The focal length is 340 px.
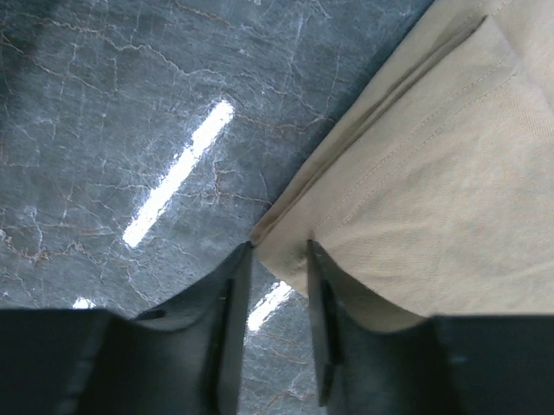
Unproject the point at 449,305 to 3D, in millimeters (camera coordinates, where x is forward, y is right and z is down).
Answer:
(165, 82, 48)

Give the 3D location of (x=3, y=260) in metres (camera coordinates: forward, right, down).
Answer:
(0.158, -0.131, 0.025)

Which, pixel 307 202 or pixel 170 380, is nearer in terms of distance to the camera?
pixel 170 380

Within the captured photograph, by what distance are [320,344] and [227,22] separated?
4.91 inches

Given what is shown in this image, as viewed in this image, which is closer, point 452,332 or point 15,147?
point 452,332

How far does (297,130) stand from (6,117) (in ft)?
0.401

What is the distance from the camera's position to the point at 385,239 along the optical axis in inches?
6.05

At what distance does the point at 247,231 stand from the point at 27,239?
4.02 inches

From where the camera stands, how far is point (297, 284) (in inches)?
6.22

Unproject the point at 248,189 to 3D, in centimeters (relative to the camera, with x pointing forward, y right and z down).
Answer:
(15.1, -1.5, -0.8)

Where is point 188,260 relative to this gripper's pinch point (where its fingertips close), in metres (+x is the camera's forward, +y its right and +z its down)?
(0.010, -0.042, 0.006)

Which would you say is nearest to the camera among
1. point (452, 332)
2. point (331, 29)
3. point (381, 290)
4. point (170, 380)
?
point (452, 332)

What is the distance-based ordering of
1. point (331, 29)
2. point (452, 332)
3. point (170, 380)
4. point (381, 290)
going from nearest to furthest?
point (452, 332), point (170, 380), point (331, 29), point (381, 290)

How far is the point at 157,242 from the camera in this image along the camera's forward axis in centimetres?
15.7

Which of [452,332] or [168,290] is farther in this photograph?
[168,290]

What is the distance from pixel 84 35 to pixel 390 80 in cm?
12.3

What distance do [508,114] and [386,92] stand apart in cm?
5.3

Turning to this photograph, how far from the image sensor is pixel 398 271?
0.521 feet

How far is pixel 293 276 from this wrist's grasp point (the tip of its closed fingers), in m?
0.017

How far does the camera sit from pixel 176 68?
137 mm

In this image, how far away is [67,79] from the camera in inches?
5.40

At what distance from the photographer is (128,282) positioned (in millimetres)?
162

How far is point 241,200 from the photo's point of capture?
0.498ft

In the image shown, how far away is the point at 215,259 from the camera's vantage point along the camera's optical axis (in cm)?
16.0

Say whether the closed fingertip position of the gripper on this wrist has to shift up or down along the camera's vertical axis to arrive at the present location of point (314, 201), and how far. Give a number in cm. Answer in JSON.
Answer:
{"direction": "up", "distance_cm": 2.2}

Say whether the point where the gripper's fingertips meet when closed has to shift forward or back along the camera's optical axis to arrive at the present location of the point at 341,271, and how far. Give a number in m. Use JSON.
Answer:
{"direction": "back", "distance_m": 0.043}

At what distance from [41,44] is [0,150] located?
49 millimetres
